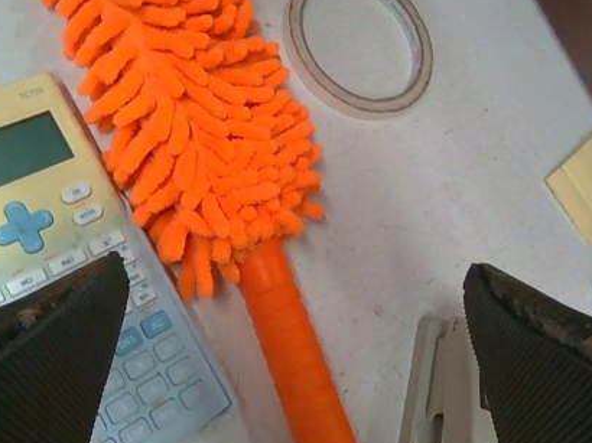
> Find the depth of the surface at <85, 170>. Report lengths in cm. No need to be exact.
It's 24 cm away.
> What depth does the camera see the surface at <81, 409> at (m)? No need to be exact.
Somewhere near 0.12 m.
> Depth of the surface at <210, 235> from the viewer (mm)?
Looks like 232 mm.
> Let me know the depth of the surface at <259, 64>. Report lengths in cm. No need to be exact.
I'd estimate 26 cm.
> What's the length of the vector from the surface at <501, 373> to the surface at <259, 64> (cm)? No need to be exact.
Straight line: 19 cm.
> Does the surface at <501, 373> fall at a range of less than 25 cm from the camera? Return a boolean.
true
